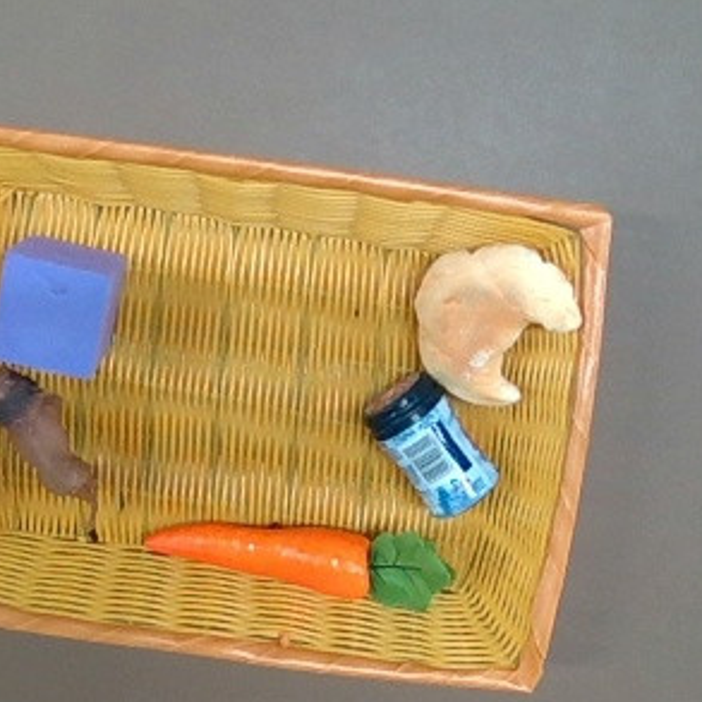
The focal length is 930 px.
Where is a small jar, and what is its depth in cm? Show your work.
Location: (413, 420)
Opposite edges: (390, 386), (472, 507)
Apparent size = √((472 − 390)² + (507 − 386)²) = 146 px
Real size ≈ 8.6 cm
Distance = focal length × real size ÷ apparent size = 930 × 8.6 ÷ 146 = 54.8 cm
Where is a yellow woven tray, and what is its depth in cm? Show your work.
Location: (274, 274)
Opposite edges: (190, 652), (254, 160)
Apparent size = √((254 − 190)² + (652 − 160)²) = 496 px
Real size ≈ 28.6 cm
Distance = focal length × real size ÷ apparent size = 930 × 28.6 ÷ 496 = 53.6 cm
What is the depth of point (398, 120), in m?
0.55
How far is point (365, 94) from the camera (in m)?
0.55
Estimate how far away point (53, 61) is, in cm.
55.0
